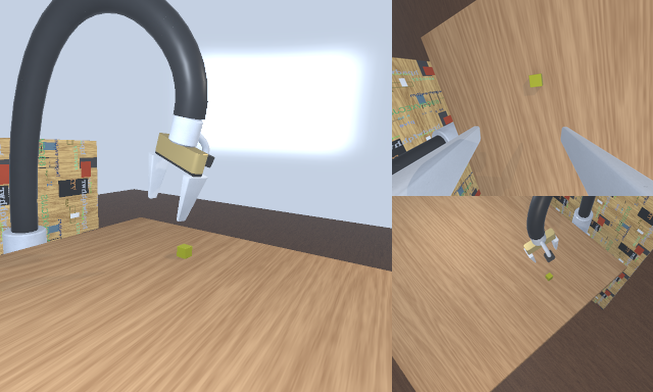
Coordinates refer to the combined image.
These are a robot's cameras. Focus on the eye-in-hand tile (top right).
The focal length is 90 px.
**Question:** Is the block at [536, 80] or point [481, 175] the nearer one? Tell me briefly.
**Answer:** The block at [536, 80] is in front.

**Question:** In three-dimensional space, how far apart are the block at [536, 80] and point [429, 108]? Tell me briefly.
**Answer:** 20.4 in

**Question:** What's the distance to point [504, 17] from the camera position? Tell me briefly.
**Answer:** It's 7.0 in away.

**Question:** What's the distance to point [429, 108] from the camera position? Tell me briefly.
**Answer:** Maybe 16.2 in.

